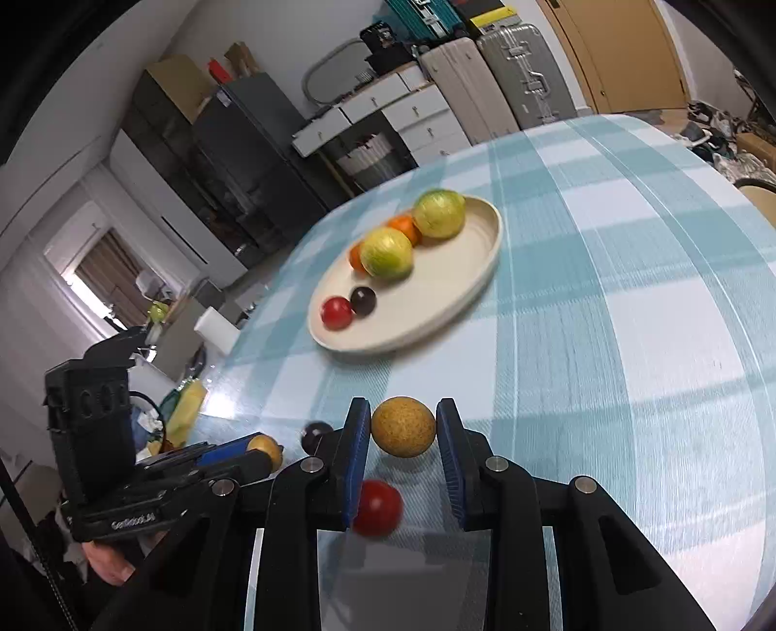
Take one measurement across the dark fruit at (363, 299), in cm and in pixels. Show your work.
Real span: about 2.7 cm
Endpoints: (363, 286), (363, 316)
Span in pixels = 316 - 286 = 30 px
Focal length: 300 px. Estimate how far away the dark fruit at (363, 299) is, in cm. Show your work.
Depth = focal length * real span / span in pixels = 300 * 2.7 / 30 = 27.0 cm
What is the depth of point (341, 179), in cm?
187.1
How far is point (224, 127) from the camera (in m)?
1.440
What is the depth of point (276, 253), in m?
2.582
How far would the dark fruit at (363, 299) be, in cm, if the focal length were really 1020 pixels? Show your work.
Depth = focal length * real span / span in pixels = 1020 * 2.7 / 30 = 91.8 cm
